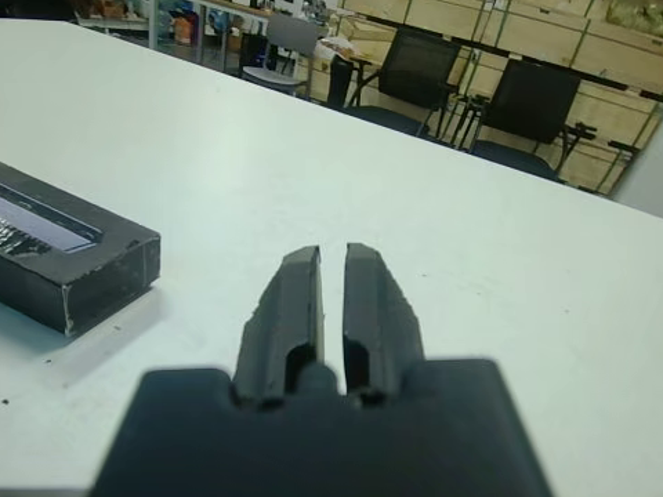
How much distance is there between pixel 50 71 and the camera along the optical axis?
51.4cm

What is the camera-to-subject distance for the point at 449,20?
99.36 inches

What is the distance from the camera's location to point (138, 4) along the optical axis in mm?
4271

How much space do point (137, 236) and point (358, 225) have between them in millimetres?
177

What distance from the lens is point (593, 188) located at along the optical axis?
7.878 feet

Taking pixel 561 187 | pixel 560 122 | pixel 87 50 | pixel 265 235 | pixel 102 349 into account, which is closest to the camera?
pixel 102 349

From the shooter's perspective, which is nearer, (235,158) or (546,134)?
(235,158)

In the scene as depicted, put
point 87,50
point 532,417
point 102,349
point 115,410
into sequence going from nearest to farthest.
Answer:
point 115,410, point 102,349, point 532,417, point 87,50

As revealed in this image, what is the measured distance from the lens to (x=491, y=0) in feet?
7.875

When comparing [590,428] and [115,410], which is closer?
[115,410]

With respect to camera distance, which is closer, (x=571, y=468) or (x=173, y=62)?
(x=571, y=468)

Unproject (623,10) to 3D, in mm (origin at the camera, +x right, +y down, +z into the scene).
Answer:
(1557, -1270, 2226)

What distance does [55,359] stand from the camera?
156 mm

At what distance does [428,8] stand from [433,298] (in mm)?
2794

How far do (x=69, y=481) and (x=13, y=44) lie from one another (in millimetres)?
701

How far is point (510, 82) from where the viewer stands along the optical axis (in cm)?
224.7

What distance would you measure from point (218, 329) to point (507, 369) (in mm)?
151

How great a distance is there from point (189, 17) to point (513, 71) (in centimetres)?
333.0

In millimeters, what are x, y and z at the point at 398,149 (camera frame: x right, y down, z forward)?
(89, -131, 553)

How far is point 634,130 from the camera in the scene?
223.9 centimetres

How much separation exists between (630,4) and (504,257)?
2.702 metres

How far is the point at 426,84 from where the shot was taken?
7.859ft

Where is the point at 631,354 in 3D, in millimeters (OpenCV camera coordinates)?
(187, 66, 252)
